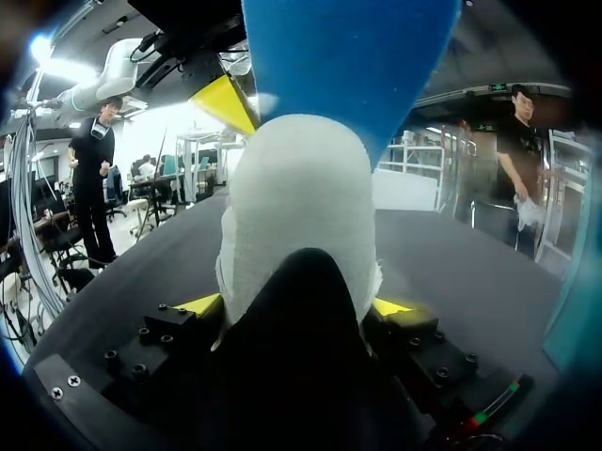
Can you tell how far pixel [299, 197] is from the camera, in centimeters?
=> Pixel [299, 197] sits about 6.9 centimeters away.
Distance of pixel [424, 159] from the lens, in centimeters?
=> About 317.9 centimeters from the camera.
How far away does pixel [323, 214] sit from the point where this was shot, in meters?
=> Approximately 0.070 meters.
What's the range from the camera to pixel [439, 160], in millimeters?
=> Depth: 2671 millimeters.
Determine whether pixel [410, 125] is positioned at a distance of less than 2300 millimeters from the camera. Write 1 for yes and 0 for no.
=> 0
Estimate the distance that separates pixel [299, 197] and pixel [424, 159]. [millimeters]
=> 4281 millimeters
